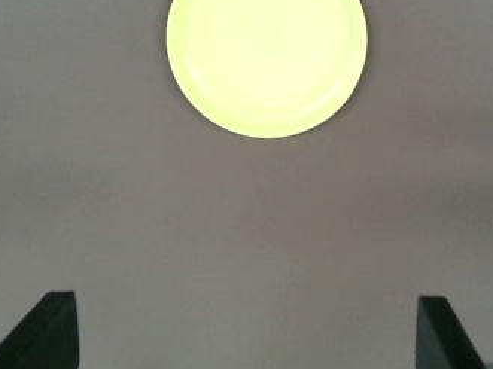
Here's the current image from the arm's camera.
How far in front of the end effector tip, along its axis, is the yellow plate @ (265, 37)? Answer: 0.393 m
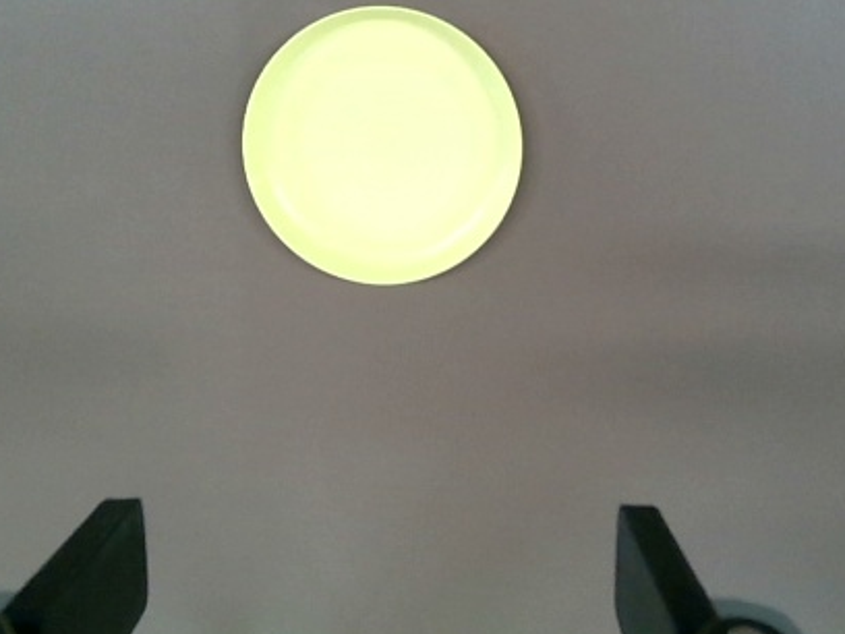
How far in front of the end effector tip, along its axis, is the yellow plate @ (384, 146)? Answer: 0.393 m
